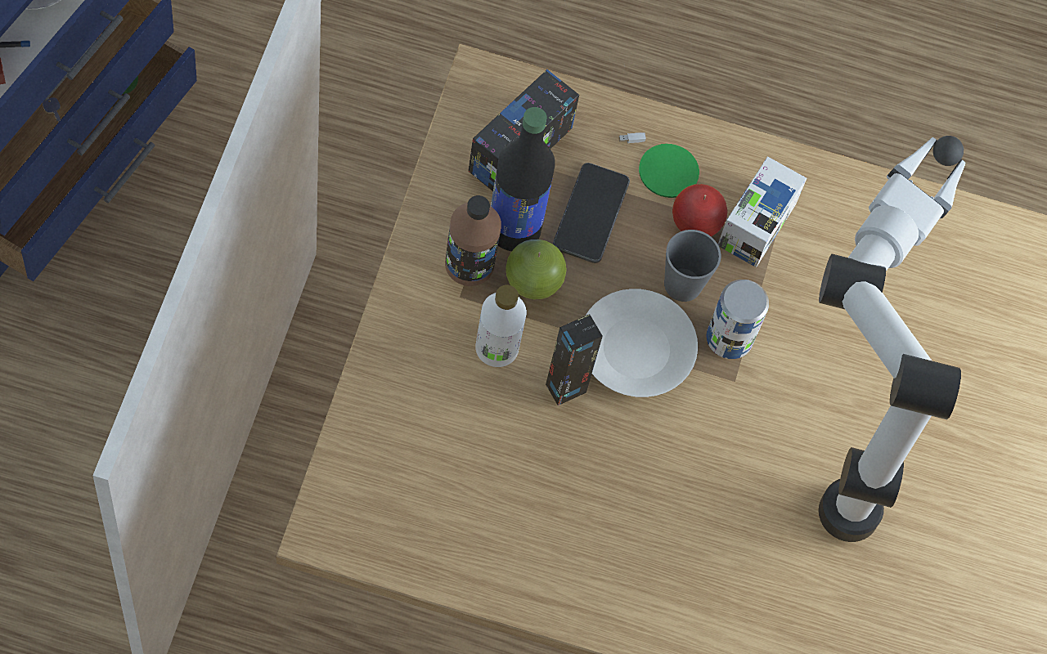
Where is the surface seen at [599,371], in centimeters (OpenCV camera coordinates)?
(10.4, 6.1, 301.8)

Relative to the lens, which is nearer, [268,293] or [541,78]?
[541,78]

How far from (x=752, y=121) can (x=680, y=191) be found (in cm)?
107.6

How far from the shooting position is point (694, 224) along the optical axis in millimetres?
3089

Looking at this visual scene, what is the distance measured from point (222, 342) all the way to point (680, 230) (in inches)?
28.01

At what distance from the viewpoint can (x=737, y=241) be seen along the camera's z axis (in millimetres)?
3100

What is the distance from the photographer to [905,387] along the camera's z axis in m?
2.59

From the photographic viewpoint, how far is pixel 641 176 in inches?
124.89

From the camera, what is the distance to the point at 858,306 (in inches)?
106.37

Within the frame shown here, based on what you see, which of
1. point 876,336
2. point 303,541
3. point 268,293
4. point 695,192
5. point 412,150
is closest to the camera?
point 876,336

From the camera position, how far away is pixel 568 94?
3115 mm

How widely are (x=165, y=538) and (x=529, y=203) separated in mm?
797

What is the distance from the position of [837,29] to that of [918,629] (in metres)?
1.71

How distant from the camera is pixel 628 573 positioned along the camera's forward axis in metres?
2.91

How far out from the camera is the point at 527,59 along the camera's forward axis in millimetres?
4217

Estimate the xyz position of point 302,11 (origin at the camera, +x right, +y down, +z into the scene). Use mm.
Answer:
(-314, -449, 3146)

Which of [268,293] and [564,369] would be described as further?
[268,293]
